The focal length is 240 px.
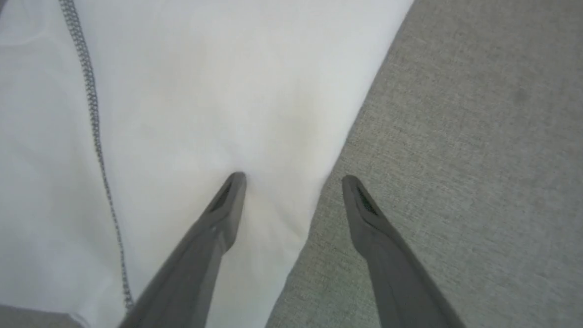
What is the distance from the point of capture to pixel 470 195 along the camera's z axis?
12.5 cm

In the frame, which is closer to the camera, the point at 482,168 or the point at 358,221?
the point at 358,221

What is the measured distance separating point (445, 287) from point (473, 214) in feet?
0.126

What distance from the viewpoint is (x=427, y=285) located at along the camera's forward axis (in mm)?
62

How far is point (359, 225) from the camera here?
0.088 meters

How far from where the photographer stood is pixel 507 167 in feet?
0.411

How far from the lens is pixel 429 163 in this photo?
125 mm

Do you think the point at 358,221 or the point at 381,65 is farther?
the point at 381,65

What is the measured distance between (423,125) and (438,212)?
0.145 ft

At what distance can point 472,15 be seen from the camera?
13.0 centimetres

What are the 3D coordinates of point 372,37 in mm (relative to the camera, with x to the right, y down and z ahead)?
(42, -65, 125)

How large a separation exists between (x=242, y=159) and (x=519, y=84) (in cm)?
15.0

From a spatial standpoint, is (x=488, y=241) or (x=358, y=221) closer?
(x=358, y=221)

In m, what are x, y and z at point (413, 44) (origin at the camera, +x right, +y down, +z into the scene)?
(0.067, -0.065, 0.131)

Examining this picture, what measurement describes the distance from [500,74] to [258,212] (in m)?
0.146

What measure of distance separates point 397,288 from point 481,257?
0.086m

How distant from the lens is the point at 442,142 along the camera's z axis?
0.416 ft

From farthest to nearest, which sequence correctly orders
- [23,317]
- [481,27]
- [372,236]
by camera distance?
[481,27]
[23,317]
[372,236]

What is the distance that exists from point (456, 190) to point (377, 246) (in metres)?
0.074

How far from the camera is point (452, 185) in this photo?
0.410 ft

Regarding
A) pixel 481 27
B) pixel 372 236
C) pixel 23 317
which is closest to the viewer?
pixel 372 236

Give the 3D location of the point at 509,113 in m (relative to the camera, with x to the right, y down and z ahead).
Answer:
(0.115, -0.027, 0.127)

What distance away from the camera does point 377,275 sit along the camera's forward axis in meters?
0.076
